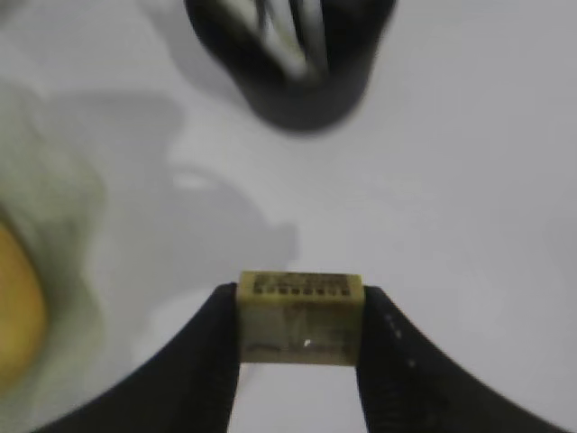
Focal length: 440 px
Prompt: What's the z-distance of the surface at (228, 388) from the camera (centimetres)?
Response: That's 10.2 centimetres.

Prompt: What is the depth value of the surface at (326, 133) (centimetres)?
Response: Roughly 27.2 centimetres.

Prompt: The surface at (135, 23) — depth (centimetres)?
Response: 28.3 centimetres.

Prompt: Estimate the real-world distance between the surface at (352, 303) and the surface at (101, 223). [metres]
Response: Roughly 0.216 metres in a straight line.

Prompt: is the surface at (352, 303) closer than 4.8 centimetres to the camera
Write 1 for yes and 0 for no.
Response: 0

